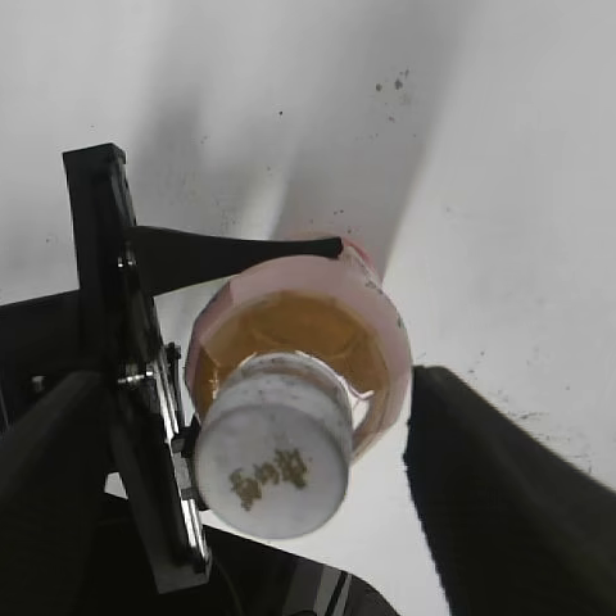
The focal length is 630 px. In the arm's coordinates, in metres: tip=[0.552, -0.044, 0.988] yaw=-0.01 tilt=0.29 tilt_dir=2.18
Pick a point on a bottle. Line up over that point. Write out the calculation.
Bottle: at (297, 371)
Where the gripper would land: (259, 416)
Error right in the picture ≈ 0.007 m
Error up in the picture ≈ 0.008 m
Picture right, in the arm's axes = (cos(yaw), sin(yaw)) = (cos(-0.01), sin(-0.01)) = (1.000, -0.010)
Picture up, in the arm's axes = (-sin(yaw), cos(yaw)) = (0.010, 1.000)
Move = error right × picture right + error up × picture up = 0.007 × (1.000, -0.010) + 0.008 × (0.010, 1.000) = (0.007, 0.008) m
New position = tip + move = (0.552, -0.044) + (0.007, 0.008) = (0.559, -0.036) m
Length of the move = √(0.007² + 0.008²) = 0.011 m
Lined up already (within 0.02 m)? 0.011 < 0.02, so yes
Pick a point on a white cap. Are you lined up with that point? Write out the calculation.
White cap: at (271, 462)
Where the gripper would land: (259, 416)
Error right in the picture ≈ 0.003 m
Error up in the picture ≈ -0.007 m
Picture right, in the arm's axes = (cos(yaw), sin(yaw)) = (cos(-0.01), sin(-0.01)) = (1.000, -0.010)
Picture up, in the arm's axes = (-sin(yaw), cos(yaw)) = (0.010, 1.000)
Move = error right × picture right + error up × picture up = 0.003 × (1.000, -0.010) + (-0.007) × (0.010, 1.000) = (0.003, -0.007) m
New position = tip + move = (0.552, -0.044) + (0.003, -0.007) = (0.555, -0.051) m
Length of the move = √(0.003² + (-0.007)²) = 0.008 m
Lined up (within 0.02 m)? 0.008 < 0.02, so yes
